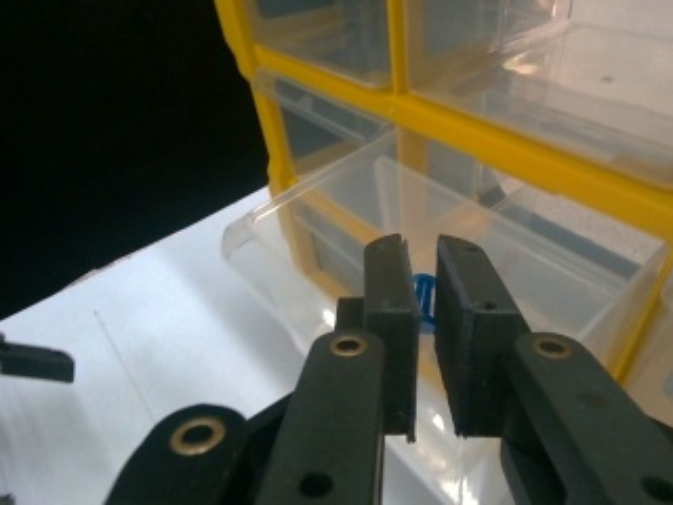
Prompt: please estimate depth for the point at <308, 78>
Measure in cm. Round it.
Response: 24

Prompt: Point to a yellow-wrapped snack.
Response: Can't see any yellow-wrapped snack

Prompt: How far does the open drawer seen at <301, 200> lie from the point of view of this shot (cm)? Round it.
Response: 19

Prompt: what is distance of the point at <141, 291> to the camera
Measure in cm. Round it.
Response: 45

